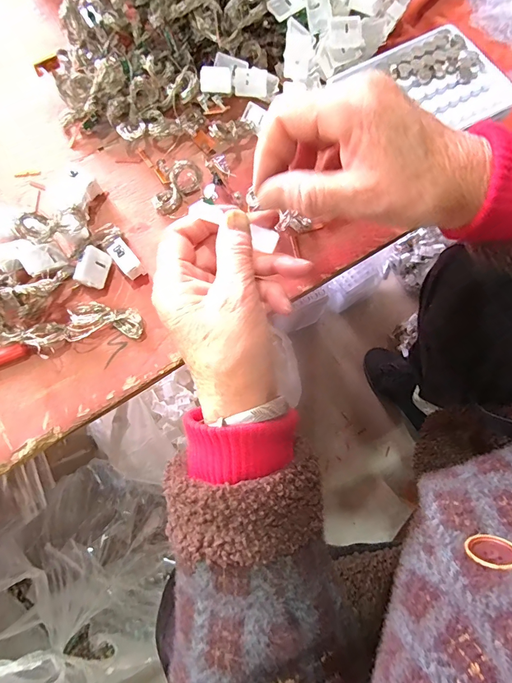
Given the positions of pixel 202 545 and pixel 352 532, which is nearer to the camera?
pixel 202 545

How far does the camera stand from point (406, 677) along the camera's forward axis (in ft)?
0.54

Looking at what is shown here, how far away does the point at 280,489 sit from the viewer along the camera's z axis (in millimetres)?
191

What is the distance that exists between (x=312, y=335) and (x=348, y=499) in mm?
343

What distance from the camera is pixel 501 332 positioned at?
35.5 cm

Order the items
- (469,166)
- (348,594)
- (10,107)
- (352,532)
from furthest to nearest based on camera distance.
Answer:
(352,532) > (10,107) > (348,594) > (469,166)

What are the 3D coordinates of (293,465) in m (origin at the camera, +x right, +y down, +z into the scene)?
(0.020, 0.068, 0.203)

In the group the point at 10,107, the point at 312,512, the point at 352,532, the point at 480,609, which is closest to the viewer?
the point at 480,609

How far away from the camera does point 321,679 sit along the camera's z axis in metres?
0.20

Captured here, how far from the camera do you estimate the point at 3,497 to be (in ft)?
1.59

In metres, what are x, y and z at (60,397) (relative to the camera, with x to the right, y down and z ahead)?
(-0.135, 0.039, 0.256)

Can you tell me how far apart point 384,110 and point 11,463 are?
0.30 m

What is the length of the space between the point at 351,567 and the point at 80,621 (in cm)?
47.8

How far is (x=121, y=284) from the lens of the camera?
279 millimetres

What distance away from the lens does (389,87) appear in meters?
0.18

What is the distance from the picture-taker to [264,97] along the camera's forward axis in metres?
0.32

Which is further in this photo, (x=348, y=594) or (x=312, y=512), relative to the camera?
(x=348, y=594)

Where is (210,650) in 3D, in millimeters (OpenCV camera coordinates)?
(-23, 159, 192)

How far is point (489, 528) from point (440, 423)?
211 millimetres

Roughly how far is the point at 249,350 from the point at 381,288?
0.74m

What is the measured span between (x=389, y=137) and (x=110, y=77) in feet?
0.81

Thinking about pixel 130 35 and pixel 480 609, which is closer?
pixel 480 609

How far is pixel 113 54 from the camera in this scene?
0.31m
